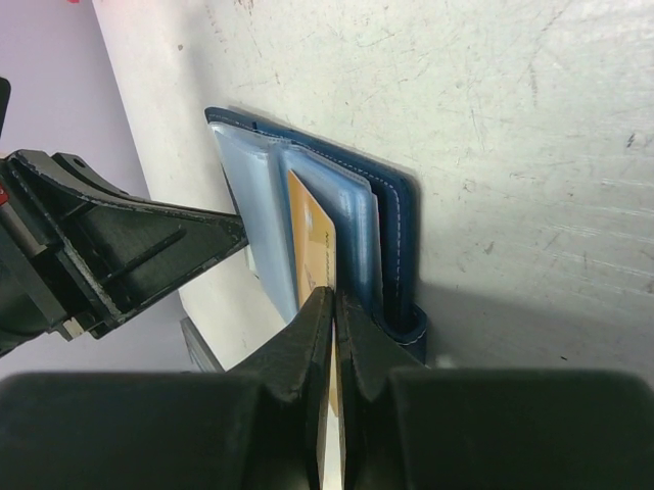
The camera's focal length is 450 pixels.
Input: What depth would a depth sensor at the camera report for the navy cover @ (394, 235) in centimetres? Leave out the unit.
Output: 12.9
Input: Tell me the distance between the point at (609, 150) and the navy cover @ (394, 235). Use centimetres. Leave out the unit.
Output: 6.4
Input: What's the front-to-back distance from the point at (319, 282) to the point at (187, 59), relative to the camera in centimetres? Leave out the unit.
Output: 12.7
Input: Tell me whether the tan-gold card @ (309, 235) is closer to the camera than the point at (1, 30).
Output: Yes
